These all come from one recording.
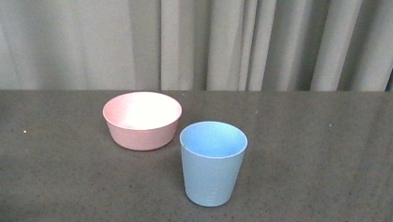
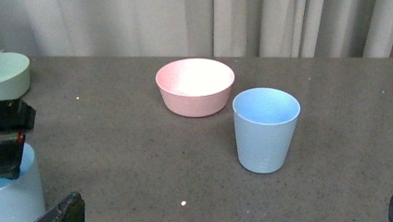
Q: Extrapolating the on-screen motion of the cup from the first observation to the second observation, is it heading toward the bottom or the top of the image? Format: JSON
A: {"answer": "the top"}
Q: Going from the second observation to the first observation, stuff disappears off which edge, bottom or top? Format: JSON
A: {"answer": "bottom"}
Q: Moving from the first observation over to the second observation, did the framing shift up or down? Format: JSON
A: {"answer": "down"}
